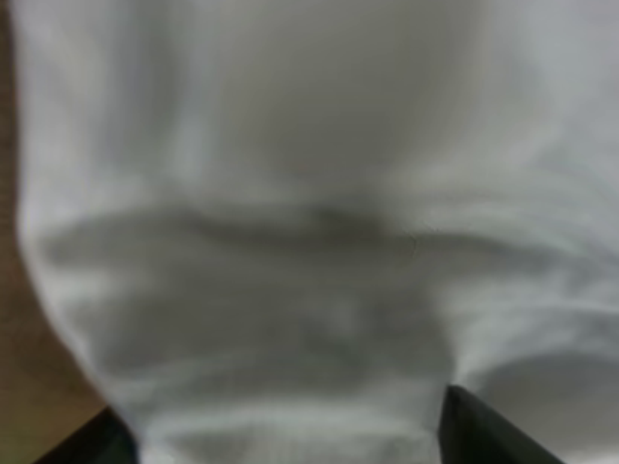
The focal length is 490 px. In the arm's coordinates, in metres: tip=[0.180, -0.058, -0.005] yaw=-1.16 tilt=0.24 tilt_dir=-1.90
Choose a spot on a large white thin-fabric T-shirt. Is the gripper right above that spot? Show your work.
Large white thin-fabric T-shirt: at (399, 181)
Where the gripper would land: (292, 401)
Offset right in the image: about 0.017 m
Offset up in the image: about 0.047 m
Image right, in the arm's axes = (cos(yaw), sin(yaw)) = (cos(-1.16), sin(-1.16)) = (0.399, -0.917)
Image up, in the arm's axes = (-sin(yaw), cos(yaw)) = (0.917, 0.399)
Move = offset right * image right + offset up * image up = 0.017 * (0.399, -0.917) + 0.047 * (0.917, 0.399) = (0.050, 0.003) m
New position = tip + move = (0.180, -0.058) + (0.050, 0.003) = (0.230, -0.055) m
Distance to move = sqrt(0.050^2 + 0.003^2) = 0.050 m
Lined up (within 0.02 m)? 0.050 >= 0.02, so no
